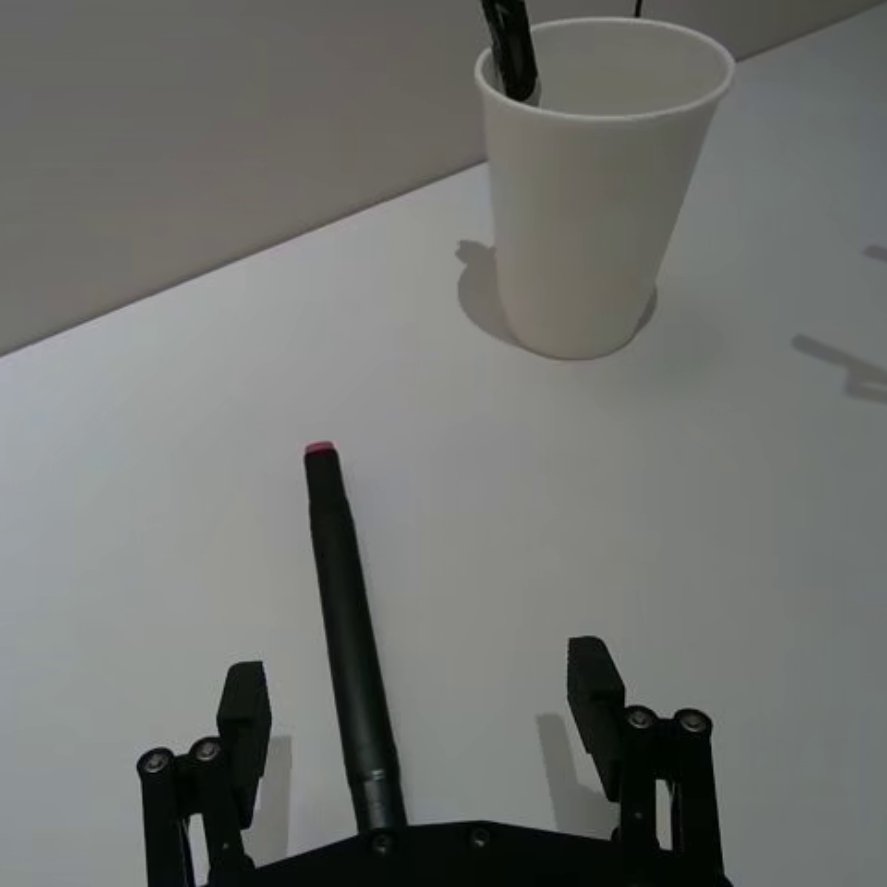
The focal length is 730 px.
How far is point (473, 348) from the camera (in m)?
0.33
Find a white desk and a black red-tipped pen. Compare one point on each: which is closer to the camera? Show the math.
White desk: pixel (72, 557), depth: about 26.1 cm
Black red-tipped pen: pixel (342, 592), depth: about 23.5 cm
Compare the depths: 23.5 < 26.1
Answer: black red-tipped pen
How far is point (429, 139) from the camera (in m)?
0.41
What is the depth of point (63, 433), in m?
0.30
